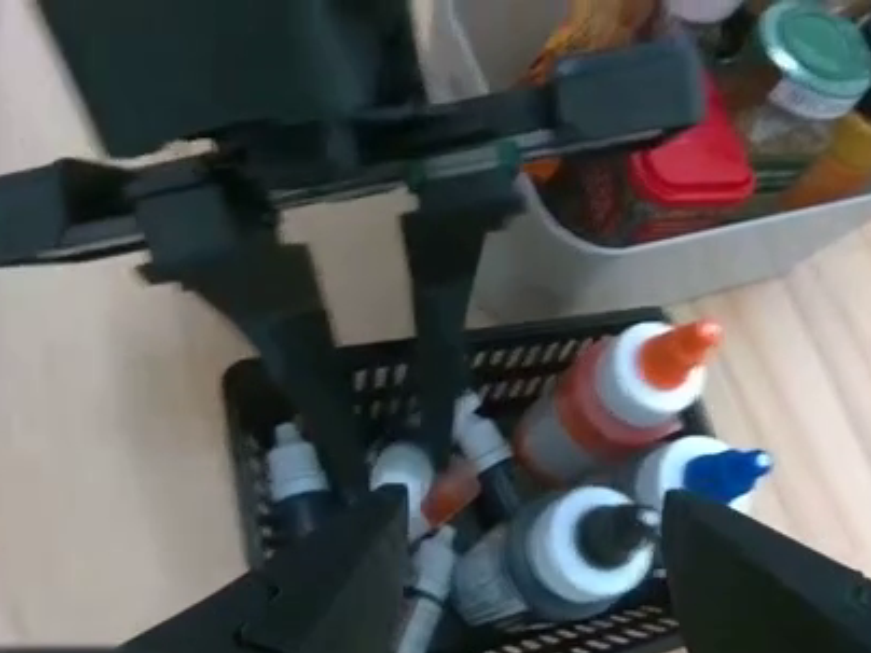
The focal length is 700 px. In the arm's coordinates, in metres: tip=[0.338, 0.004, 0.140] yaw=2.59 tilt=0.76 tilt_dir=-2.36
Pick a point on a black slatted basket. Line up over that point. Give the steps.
Black slatted basket: pixel (512, 645)
Where the gripper would land: (428, 589)
Gap right in the image ≈ 0.030 m
Gap up in the image ≈ -0.016 m
Image right, in the arm's axes = (cos(yaw), sin(yaw)) = (cos(2.59), sin(2.59)) = (-0.852, 0.524)
Image up, in the arm's axes = (-sin(yaw), cos(yaw)) = (-0.524, -0.852)
Move = gap right × image right + gap up × image up = 0.030 × (-0.852, 0.524) + (-0.016) × (-0.524, -0.852) = (-0.017, 0.029) m
Target = tip + move = (0.338, 0.004) + (-0.017, 0.029) = (0.321, 0.033) m
Distance to move = √((-0.017)² + 0.029²) = 0.034 m
Lined up before the move (within 0.02 m)? 0.034 ≥ 0.02, so no
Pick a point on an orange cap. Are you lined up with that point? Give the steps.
Orange cap: pixel (684, 343)
Where the gripper would land: (428, 589)
Gap right in the image ≈ 0.050 m
Gap up in the image ≈ 0.054 m
Image right, in the arm's axes = (cos(yaw), sin(yaw)) = (cos(2.59), sin(2.59)) = (-0.852, 0.524)
Image up, in the arm's axes = (-sin(yaw), cos(yaw)) = (-0.524, -0.852)
Move = gap right × image right + gap up × image up = 0.050 × (-0.852, 0.524) + 0.054 × (-0.524, -0.852) = (-0.071, -0.020) m
Target = tip + move = (0.338, 0.004) + (-0.071, -0.020) = (0.267, -0.016) m
Distance to move = √((-0.071)² + (-0.020)²) = 0.074 m
Lined up (within 0.02 m)? 0.074 ≥ 0.02, so no
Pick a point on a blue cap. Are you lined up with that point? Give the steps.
Blue cap: pixel (729, 466)
Where the gripper would land: (428, 589)
Gap right in the image ≈ 0.060 m
Gap up in the image ≈ 0.023 m
Image right, in the arm's axes = (cos(yaw), sin(yaw)) = (cos(2.59), sin(2.59)) = (-0.852, 0.524)
Image up, in the arm's axes = (-sin(yaw), cos(yaw)) = (-0.524, -0.852)
Move = gap right × image right + gap up × image up = 0.060 × (-0.852, 0.524) + 0.023 × (-0.524, -0.852) = (-0.063, 0.012) m
Target = tip + move = (0.338, 0.004) + (-0.063, 0.012) = (0.275, 0.016) m
Distance to move = √((-0.063)² + 0.012²) = 0.064 m
Lined up (within 0.02 m)? 0.064 ≥ 0.02, so no
